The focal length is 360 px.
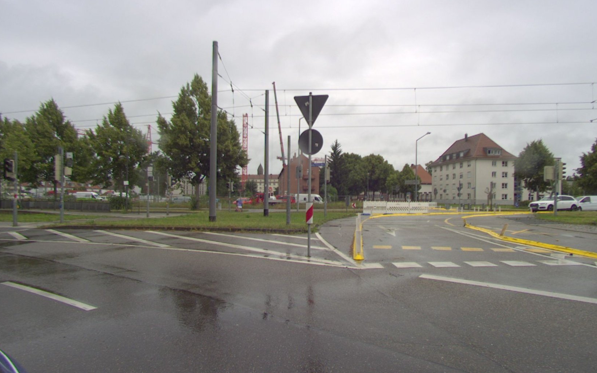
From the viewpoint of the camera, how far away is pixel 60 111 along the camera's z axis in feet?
154

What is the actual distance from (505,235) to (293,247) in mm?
6645

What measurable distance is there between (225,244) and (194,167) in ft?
101

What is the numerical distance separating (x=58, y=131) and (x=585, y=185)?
7601 centimetres

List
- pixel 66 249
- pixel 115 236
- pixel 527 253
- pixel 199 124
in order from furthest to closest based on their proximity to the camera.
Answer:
pixel 199 124, pixel 115 236, pixel 66 249, pixel 527 253

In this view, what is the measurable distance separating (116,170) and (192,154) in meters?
12.1

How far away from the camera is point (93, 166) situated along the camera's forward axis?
4288 centimetres

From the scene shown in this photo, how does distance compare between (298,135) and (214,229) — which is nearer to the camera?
(298,135)

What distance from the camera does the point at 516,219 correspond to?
20329 millimetres

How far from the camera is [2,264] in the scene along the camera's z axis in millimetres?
7885

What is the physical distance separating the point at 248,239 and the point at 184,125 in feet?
96.5

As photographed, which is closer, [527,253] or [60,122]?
[527,253]

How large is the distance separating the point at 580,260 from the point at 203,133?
119 ft

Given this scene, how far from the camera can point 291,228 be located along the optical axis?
13173mm

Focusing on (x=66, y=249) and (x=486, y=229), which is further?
(x=486, y=229)

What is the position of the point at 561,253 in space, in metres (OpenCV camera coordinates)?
(5.69, 1.42, 7.75)

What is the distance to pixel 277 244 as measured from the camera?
1016 centimetres

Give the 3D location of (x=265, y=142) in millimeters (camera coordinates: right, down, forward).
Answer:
(-2274, -3015, 25637)

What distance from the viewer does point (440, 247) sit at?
8882 millimetres

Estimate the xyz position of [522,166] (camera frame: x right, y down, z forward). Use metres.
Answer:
(39.40, -3.51, 63.16)

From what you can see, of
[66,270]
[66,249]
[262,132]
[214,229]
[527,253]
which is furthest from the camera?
[262,132]

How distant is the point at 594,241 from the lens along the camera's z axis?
9.87 metres

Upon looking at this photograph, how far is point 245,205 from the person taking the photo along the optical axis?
5162cm
